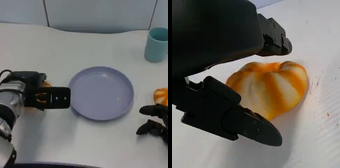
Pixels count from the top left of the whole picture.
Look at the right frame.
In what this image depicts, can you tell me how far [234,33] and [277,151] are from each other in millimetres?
123

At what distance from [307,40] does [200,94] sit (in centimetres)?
21.9

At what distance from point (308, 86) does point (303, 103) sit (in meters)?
0.026

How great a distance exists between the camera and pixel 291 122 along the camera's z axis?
15.4 centimetres

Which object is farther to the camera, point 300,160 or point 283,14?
point 283,14

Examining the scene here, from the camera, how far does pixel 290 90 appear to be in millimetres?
147

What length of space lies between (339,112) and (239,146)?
0.389 feet

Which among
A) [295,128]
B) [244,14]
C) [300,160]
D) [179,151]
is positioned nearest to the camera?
[244,14]

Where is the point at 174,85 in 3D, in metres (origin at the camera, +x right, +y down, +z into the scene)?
(-0.044, 0.001, 0.078)

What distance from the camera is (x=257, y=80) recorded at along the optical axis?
0.499 ft

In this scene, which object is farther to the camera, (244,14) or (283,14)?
(283,14)

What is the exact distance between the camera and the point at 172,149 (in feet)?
0.706

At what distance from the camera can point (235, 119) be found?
9.3 centimetres

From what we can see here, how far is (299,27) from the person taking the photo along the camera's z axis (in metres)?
0.282

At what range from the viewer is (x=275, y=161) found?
0.134 metres

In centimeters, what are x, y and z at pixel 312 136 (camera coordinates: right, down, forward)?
(5.7, 5.3, 13.3)

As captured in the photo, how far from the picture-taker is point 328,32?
22.9 centimetres

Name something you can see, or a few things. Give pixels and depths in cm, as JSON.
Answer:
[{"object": "orange-striped bread", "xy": [270, 87], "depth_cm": 14.4}]
